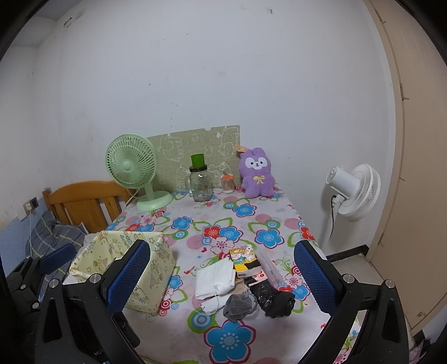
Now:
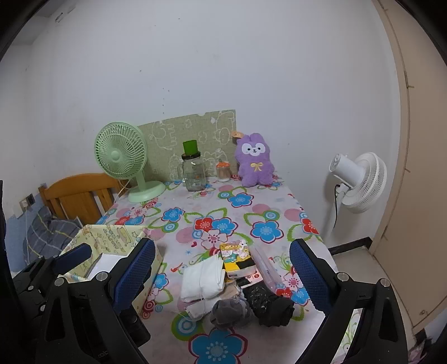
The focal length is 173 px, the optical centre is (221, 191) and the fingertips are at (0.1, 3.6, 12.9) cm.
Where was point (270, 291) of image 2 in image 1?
[273, 288]
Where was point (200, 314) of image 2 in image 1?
[214, 308]
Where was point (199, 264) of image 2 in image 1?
[210, 266]
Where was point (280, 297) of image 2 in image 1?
[282, 292]
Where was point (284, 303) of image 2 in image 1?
[286, 297]
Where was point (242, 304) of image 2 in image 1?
[251, 298]
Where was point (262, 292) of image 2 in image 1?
[267, 288]
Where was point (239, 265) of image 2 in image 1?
[247, 266]
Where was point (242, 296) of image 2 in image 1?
[250, 292]
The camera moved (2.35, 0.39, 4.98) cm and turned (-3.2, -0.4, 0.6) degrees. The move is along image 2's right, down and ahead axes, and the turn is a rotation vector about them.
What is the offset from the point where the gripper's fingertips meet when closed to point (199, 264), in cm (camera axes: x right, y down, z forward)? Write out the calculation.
In image 1: (210, 266)
Lens distortion: too large to triangulate
Depth by eye ~ 29.0 cm
Right of the camera ~ -4.1 cm
Down from the camera ~ 13.0 cm
From the fingertips = (right, down, depth) - fingertips = (-4.1, 13.0, 29.0) - (0.1, 3.6, 12.9) = (-4.2, 9.4, 16.1) cm
Is that point where the fingertips would close? no
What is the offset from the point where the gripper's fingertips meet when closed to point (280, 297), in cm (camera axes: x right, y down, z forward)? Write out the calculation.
In image 1: (282, 292)
Lens distortion: significant, but it mostly cancels in the depth
With the camera's turn undone = (282, 292) rotated by (3.2, 0.4, -0.6) degrees = (282, 279)
Parallax in y = 279 - 297 = -18 px
Pixels from centre = 279 - 191 = 88 px
Depth = (focal length * move down - pixels from centre * move ahead) / parallax = (173 * 0.39 - 88 * 4.98) / (-18) = (67.47 - 438.24) / (-18) = -370.77 / (-18) = 20.6 cm
Right of the camera ~ 8.5 cm
Down from the camera ~ 15.3 cm
From the fingertips = (right, down, depth) - fingertips = (8.5, 15.3, 20.6) - (0.1, 3.6, 12.9) = (8.4, 11.7, 7.7) cm
Is that point where the fingertips would close? no
